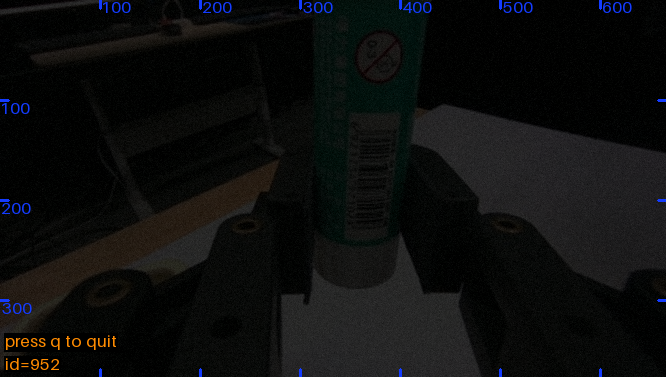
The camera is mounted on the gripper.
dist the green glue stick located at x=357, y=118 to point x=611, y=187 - 44 cm.
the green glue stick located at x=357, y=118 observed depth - 8 cm.
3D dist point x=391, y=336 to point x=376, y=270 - 18 cm.
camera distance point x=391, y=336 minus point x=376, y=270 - 15 cm.
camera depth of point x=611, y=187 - 39 cm.
